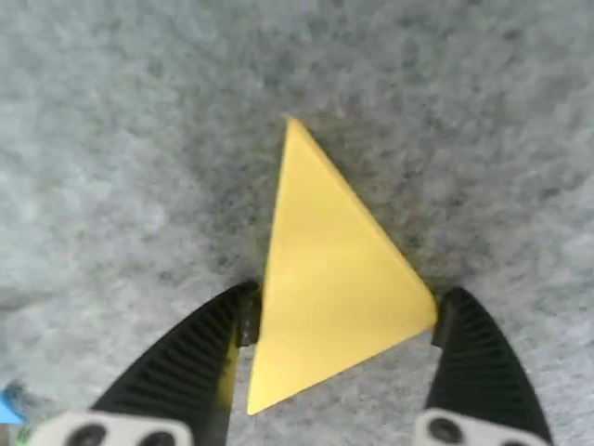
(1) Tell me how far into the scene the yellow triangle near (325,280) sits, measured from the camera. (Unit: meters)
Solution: 0.109
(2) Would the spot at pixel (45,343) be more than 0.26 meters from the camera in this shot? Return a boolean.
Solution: False
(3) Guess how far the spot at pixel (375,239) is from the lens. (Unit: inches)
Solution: 4.0
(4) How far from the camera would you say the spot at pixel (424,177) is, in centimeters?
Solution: 9.9
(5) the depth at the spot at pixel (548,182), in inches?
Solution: 3.9
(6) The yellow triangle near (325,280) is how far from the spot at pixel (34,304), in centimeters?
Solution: 8.5
